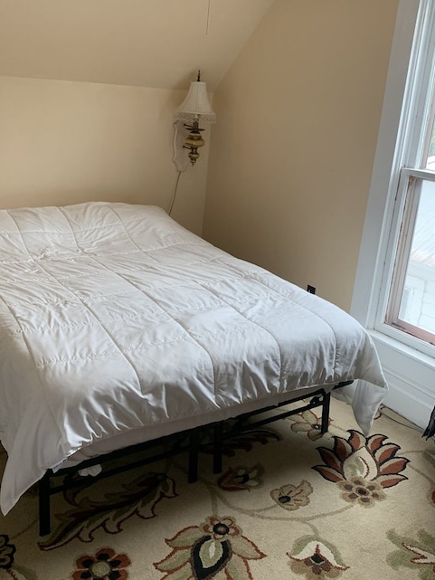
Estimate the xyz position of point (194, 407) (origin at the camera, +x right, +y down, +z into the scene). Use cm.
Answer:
(-8, 40, 204)

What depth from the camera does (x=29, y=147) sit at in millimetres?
3342

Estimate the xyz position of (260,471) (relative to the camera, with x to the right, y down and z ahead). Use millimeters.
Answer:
(175, 734, 2418)

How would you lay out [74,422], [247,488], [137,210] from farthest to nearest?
[137,210] > [247,488] > [74,422]

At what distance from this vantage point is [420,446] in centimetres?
270

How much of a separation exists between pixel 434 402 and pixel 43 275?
1908mm

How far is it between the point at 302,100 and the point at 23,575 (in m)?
2.60

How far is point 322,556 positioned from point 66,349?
111 cm

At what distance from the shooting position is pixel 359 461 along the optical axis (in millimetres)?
2554

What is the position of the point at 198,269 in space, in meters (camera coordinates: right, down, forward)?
(-0.09, -0.10, 2.89)

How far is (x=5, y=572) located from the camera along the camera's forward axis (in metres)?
1.84

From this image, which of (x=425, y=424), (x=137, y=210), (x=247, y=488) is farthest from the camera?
(x=137, y=210)

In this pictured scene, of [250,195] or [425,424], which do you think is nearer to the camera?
[425,424]

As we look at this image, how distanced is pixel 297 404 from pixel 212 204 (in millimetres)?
1682

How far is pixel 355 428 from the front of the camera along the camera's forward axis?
2.79m

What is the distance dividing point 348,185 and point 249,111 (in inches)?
37.2

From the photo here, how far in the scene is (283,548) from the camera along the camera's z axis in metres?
2.04

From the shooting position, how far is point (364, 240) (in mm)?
2987

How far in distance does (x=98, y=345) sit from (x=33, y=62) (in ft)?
6.29

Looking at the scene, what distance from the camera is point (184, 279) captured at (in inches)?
109

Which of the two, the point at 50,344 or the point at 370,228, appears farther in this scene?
the point at 370,228

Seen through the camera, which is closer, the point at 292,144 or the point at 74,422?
the point at 74,422

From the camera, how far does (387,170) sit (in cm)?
281
